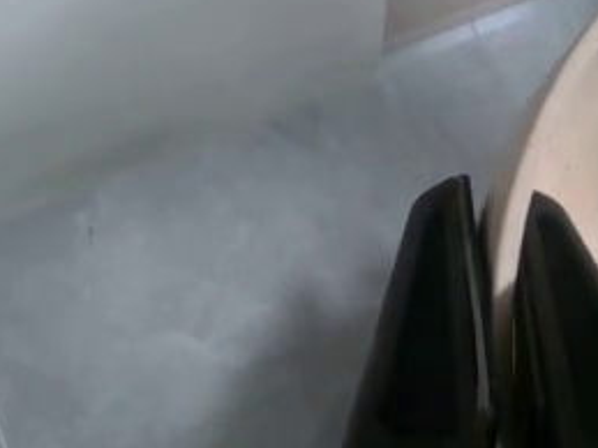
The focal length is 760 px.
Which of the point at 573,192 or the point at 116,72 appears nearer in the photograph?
the point at 573,192

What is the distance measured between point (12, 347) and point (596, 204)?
2.131ft

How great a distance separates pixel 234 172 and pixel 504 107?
0.851 feet

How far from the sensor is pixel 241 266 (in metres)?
0.706

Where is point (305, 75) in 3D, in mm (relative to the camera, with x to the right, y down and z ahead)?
(6, -104, 538)

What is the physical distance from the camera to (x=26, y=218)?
2.370ft

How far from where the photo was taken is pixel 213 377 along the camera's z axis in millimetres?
701

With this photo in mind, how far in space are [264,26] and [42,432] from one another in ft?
1.474

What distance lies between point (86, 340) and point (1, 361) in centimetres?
7.3

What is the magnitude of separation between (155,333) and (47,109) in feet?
1.014

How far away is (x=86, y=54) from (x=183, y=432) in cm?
40.9

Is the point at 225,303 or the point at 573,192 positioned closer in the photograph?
the point at 573,192

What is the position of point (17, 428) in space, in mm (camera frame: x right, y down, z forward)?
(-242, 179, 704)

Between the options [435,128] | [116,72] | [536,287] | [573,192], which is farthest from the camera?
[435,128]

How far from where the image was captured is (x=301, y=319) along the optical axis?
700 millimetres

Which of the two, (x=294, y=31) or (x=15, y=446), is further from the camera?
(x=15, y=446)

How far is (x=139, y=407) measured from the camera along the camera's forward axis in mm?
702

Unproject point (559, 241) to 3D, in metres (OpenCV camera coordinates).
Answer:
(0.035, 0.002, 0.099)

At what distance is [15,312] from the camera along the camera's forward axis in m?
0.713

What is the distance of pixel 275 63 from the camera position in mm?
496

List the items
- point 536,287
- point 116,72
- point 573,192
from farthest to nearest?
point 116,72 > point 573,192 > point 536,287

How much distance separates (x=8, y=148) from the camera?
0.483 metres

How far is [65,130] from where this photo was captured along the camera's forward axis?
0.486 metres
